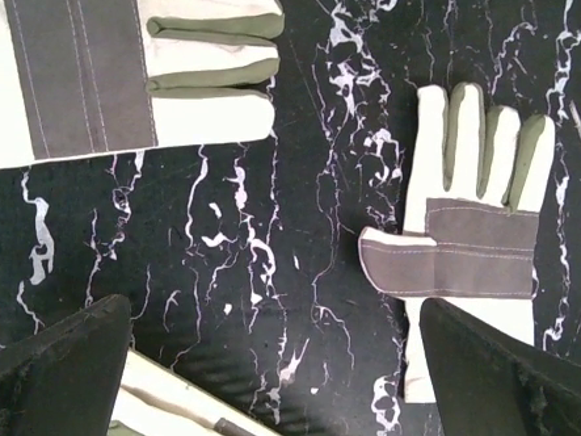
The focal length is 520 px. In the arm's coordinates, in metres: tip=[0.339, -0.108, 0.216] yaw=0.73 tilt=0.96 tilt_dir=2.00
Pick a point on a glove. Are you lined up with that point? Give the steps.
Glove: pixel (463, 251)
Where the gripper would land if lowered vertically: (157, 279)
Gap right in the picture ~ 0.238 m
Gap up in the picture ~ 0.019 m
Picture right, in the arm's axes = (cos(yaw), sin(yaw)) = (cos(0.73), sin(0.73)) = (0.745, 0.667)
Picture up, in the arm's axes = (-sin(yaw), cos(yaw)) = (-0.667, 0.745)
Move = gap right * picture right + gap up * picture up = 0.238 * (0.745, 0.667) + 0.019 * (-0.667, 0.745) = (0.165, 0.173) m
New position = tip + move = (0.339, -0.108) + (0.165, 0.173) = (0.504, 0.065) m
Length of the move = sqrt(0.165**2 + 0.173**2) = 0.239 m
Lined up (within 0.02 m)? 0.239 >= 0.02, so no
